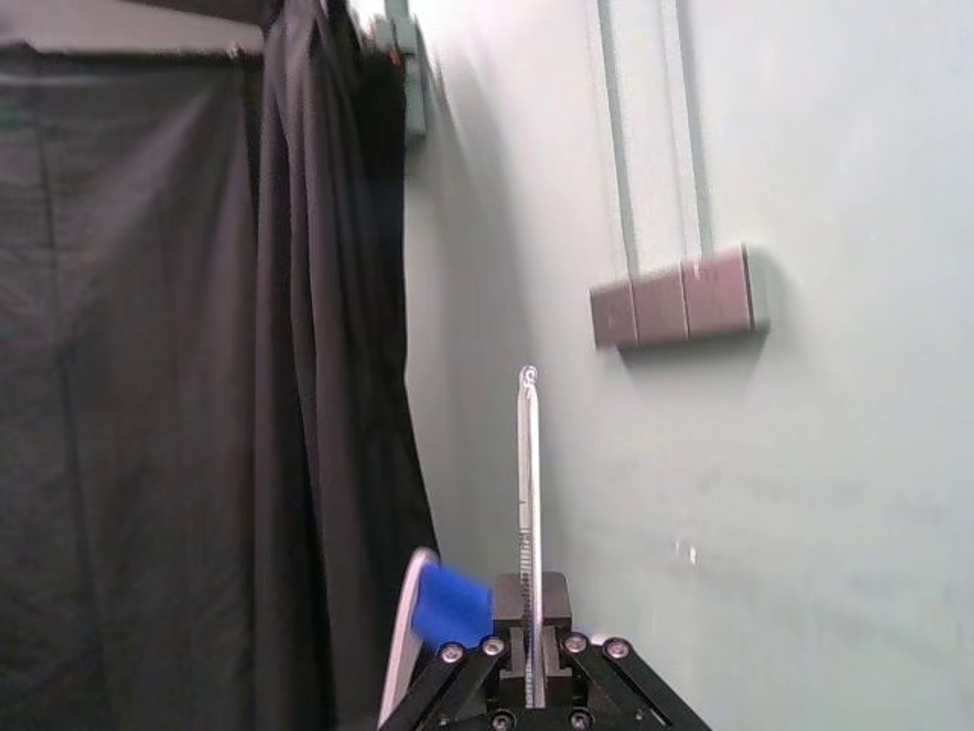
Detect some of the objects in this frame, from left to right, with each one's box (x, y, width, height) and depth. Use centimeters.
1. black curtain: [0, 50, 256, 681], 117.7 cm
2. black curtain: [254, 0, 181, 729], 101.1 cm
3. blue and white object: [379, 548, 114, 178], 56.5 cm
4. brown wall socket box: [590, 248, 179, 101], 68.0 cm

